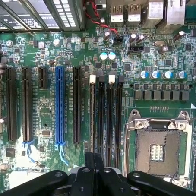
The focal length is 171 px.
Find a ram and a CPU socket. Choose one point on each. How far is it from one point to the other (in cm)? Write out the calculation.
Ram: pixel (92, 117), depth: about 20.2 cm
CPU socket: pixel (157, 151), depth: about 20.0 cm
Gap across the image: about 8.8 cm
Depth gap = 20.2 - 20.0 = 0.2 cm
Straight-line distance = sqrt(gap across the image^2 + depth gap^2) = sqrt(8.8^2 + 0.2^2) = 8.8 cm
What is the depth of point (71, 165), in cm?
21.3
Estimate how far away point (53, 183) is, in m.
0.093
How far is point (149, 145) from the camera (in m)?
0.201
